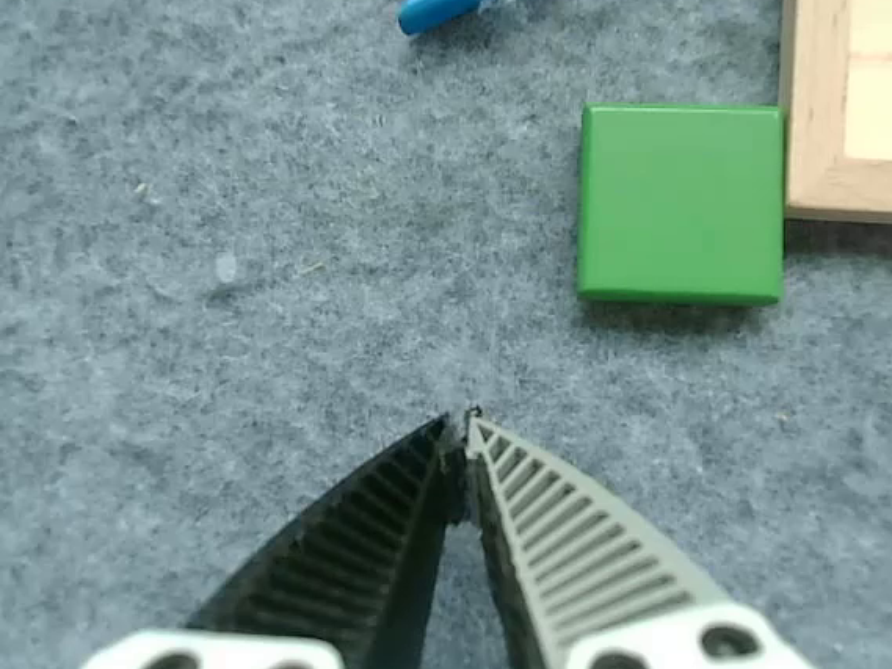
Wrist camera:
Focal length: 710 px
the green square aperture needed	3.5 cm
